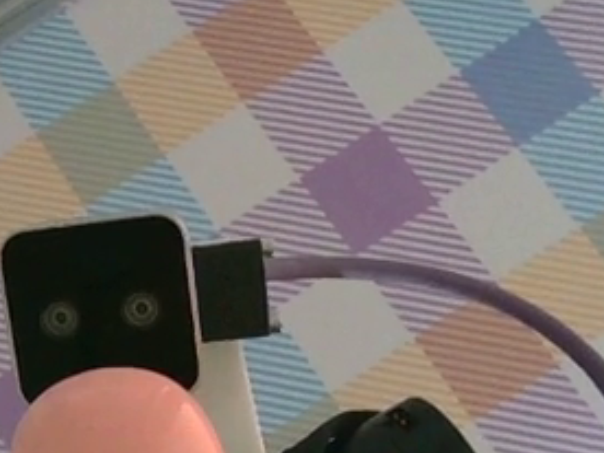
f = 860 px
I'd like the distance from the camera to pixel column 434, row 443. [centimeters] Looking through the camera, pixel column 434, row 443 is about 27.0cm away.
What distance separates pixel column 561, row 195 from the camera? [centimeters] The depth of pixel column 561, row 195 is 83.2cm.
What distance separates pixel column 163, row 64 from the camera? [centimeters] The estimated depth of pixel column 163, row 64 from the camera is 82.9cm.
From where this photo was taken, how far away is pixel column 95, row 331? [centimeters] Looking through the camera, pixel column 95, row 331 is about 18.6cm away.
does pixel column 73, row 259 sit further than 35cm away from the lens no
